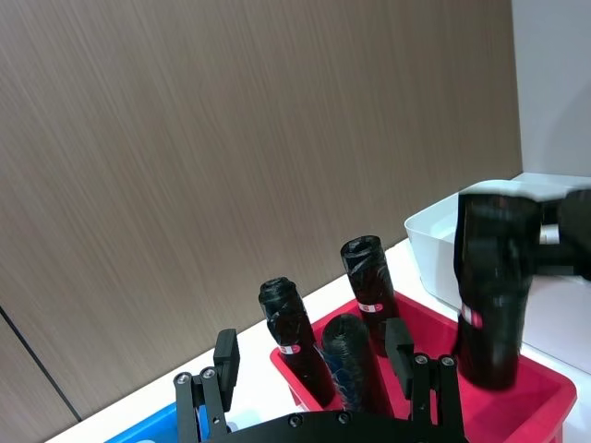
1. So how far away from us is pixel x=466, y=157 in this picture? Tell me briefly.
Depth: 77.1 cm.
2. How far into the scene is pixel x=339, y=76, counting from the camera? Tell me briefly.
About 60.5 cm from the camera.
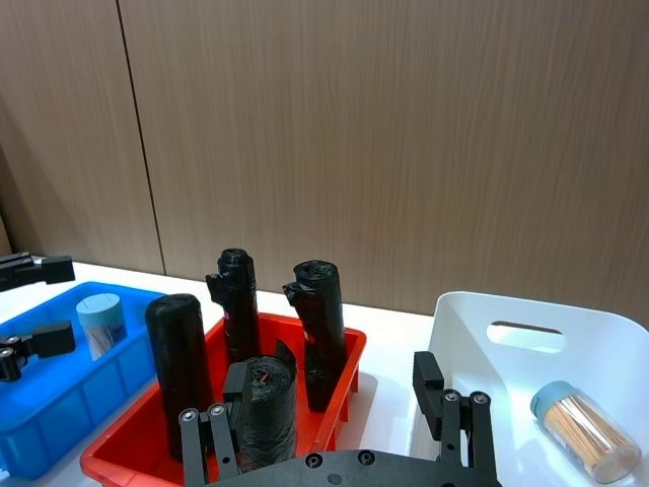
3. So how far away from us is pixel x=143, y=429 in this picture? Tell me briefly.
Depth: 35.4 cm.
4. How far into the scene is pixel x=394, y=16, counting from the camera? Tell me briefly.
About 49.7 cm from the camera.
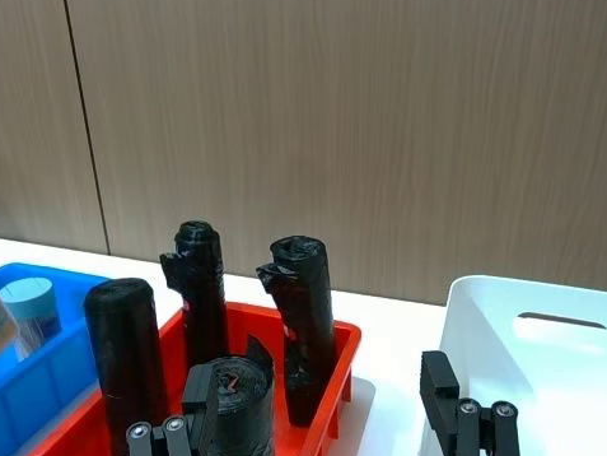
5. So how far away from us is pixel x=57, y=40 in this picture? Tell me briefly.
Depth: 65.2 cm.
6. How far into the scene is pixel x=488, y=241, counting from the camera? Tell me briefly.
About 57.9 cm from the camera.
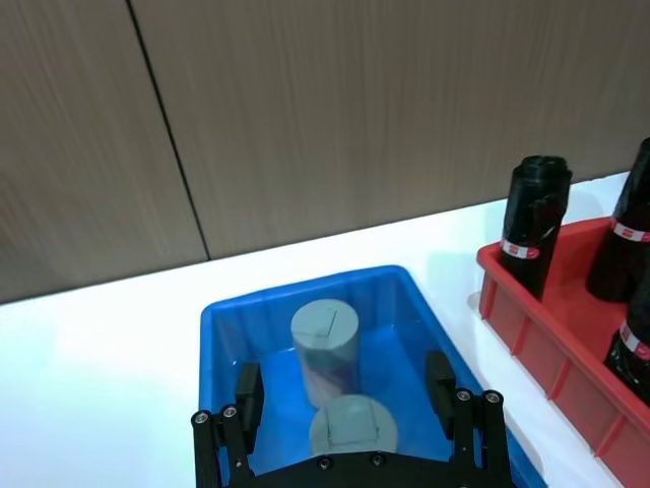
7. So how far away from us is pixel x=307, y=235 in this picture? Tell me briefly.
Depth: 52.4 cm.
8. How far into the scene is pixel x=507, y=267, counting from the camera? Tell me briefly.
About 33.9 cm from the camera.
